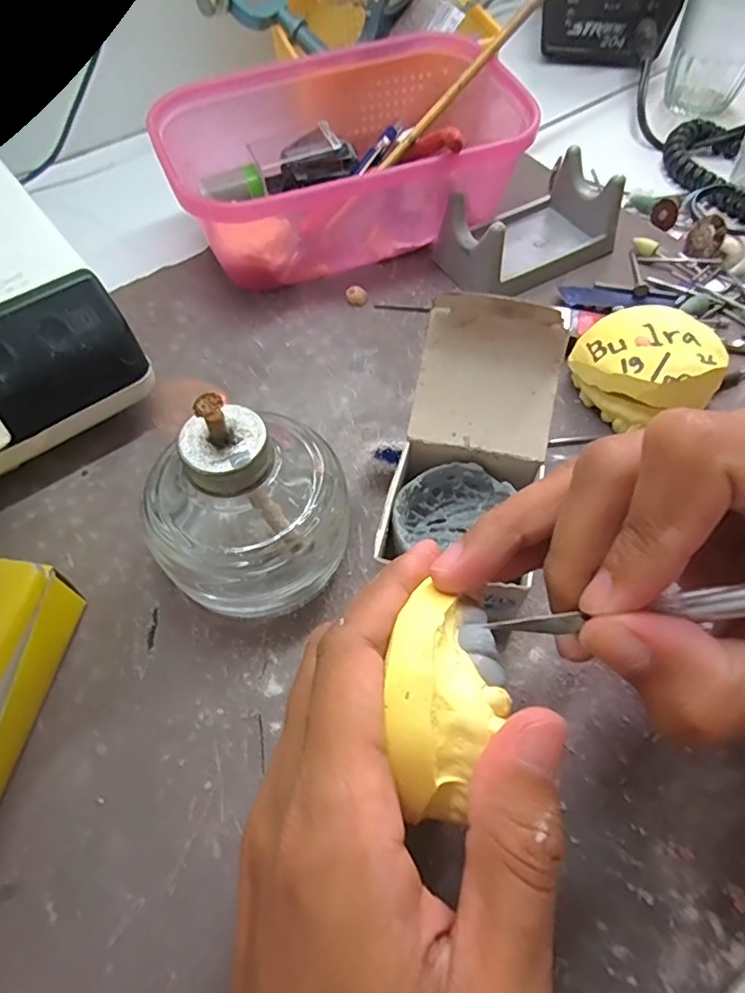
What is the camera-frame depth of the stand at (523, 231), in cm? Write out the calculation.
Opposite edges: (432, 258), (625, 181)
True size across the view: about 11.8 cm
Size in the image = sqrt((625 - 432)^2 + (258 - 181)^2) = 208 px
Focal length: about 560 px
Distance from the camera = focal length * true size / size in the image = 560 * 11.8 / 208 = 31.8 cm
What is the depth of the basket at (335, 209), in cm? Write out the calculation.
Opposite edges: (178, 200), (540, 111)
True size across the view: about 21.5 cm
Size in the image = sqrt((540 - 178)^2 + (200 - 111)^2) = 373 px
Distance from the camera = focal length * true size / size in the image = 560 * 21.5 / 373 = 32.3 cm
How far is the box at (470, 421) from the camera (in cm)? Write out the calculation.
Opposite edges: (558, 311), (491, 612)
True size across the view: about 11.8 cm
Size in the image = sqrt((558 - 491)^2 + (612 - 311)^2) = 308 px
Distance from the camera = focal length * true size / size in the image = 560 * 11.8 / 308 = 21.5 cm
